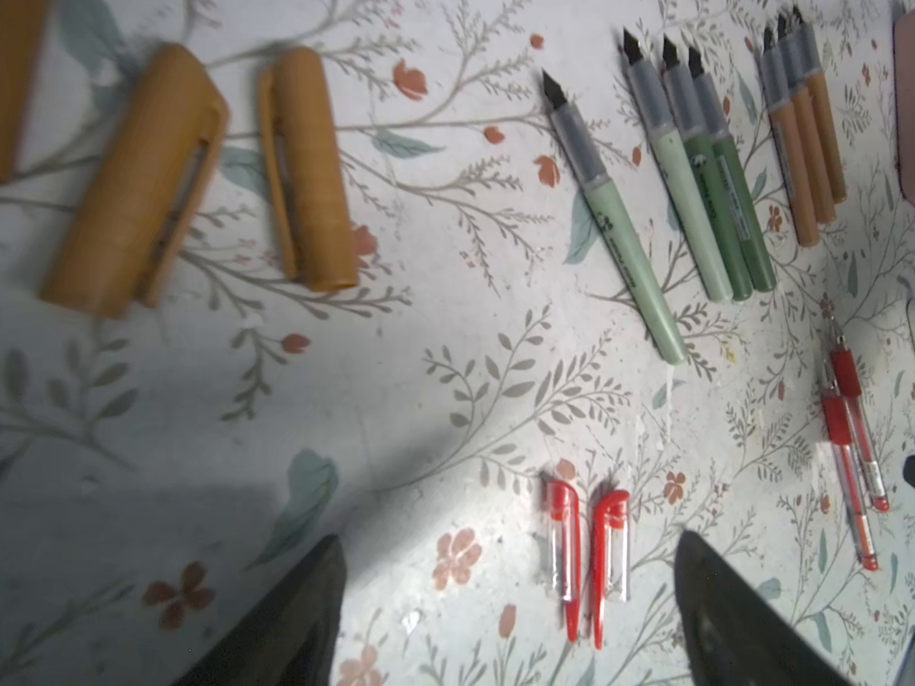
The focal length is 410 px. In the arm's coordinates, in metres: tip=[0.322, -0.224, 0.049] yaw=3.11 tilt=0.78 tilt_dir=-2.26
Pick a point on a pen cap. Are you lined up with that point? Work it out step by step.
Pen cap: pixel (105, 271)
Where the gripper would land if lowered vertically: (448, 512)
Gap right in the image ≈ -0.080 m
Gap up in the image ≈ 0.058 m
Image right, in the arm's axes = (cos(yaw), sin(yaw)) = (cos(3.11), sin(3.11)) = (-1.000, 0.032)
Image up, in the arm's axes = (-sin(yaw), cos(yaw)) = (-0.032, -1.000)
Move = gap right × image right + gap up × image up = -0.080 × (-1.000, 0.032) + 0.058 × (-0.032, -1.000) = (0.078, -0.061) m
Goal = tip + move = (0.322, -0.224) + (0.078, -0.061) = (0.400, -0.285) m
Distance to move = √(0.078² + (-0.061)²) = 0.099 m
Lined up (within 0.02 m)? 0.099 ≥ 0.02, so no
